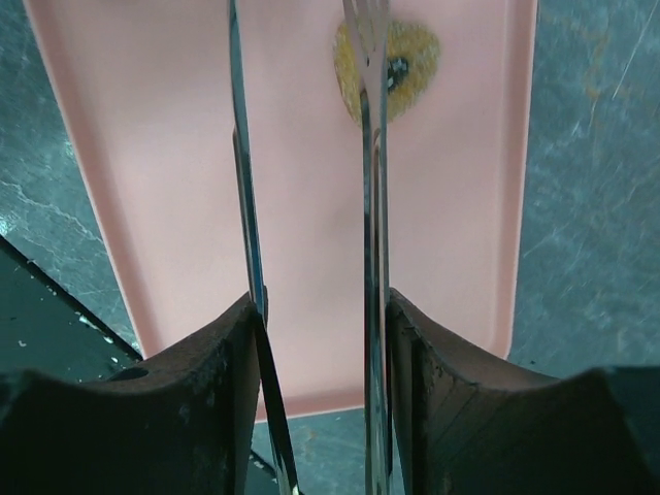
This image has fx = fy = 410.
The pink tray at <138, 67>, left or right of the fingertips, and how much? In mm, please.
Left by 85 millimetres.
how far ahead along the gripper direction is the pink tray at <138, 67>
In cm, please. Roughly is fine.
10 centimetres.
